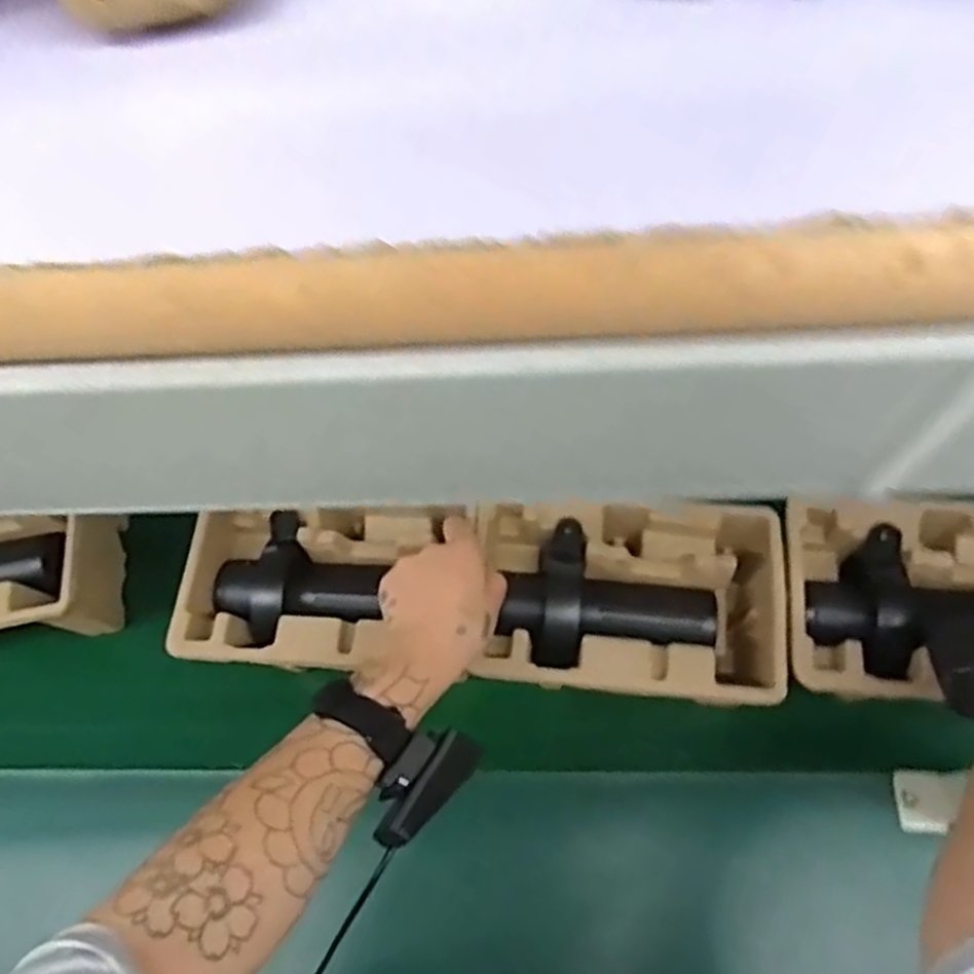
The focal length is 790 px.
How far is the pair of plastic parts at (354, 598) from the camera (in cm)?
61.2
